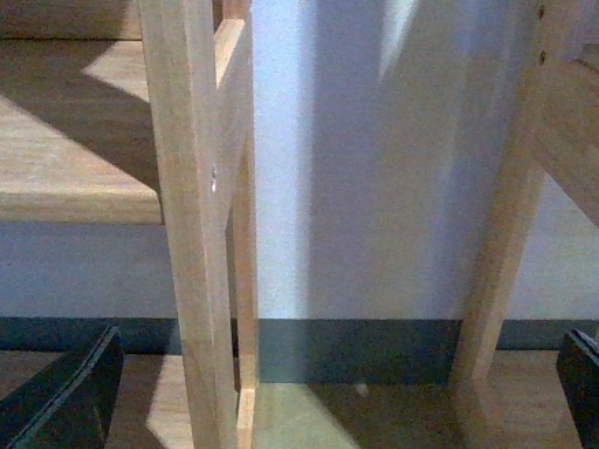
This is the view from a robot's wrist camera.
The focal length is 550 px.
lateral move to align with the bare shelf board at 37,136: Left: 5.7 inches.
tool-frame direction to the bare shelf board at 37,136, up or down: Down.
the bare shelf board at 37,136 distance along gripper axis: 8.1 inches.
